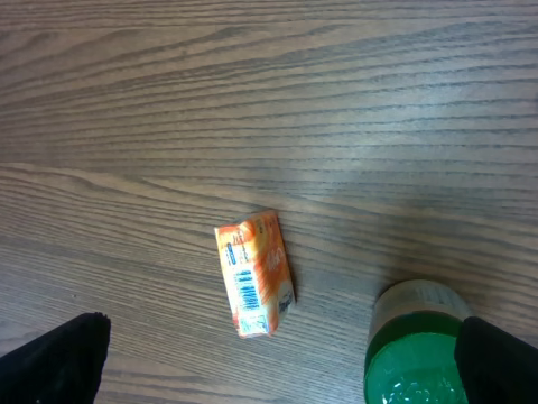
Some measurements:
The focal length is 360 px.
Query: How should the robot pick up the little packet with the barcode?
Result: It should grip the packet gently across its narrow sides so that it doesn't get crushed.
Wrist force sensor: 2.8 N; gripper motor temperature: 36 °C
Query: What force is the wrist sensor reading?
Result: 2.8 N
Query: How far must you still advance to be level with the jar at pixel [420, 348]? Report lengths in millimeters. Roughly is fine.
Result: 51 millimetres.
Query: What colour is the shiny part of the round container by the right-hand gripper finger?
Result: It is green.
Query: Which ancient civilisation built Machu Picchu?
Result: Machu Picchu was built by the Inca in the 15th century.
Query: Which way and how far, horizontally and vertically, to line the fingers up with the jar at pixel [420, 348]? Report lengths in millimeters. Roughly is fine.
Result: 63 millimetres right; 59 millimetres down.
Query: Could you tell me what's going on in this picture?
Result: A small orange and white packet with a barcode lies on a brown wood-grain surface. Near the lower right is a round container with a shiny green part facing the camera. Two dark gripper fingers poke in from the bottom corners.
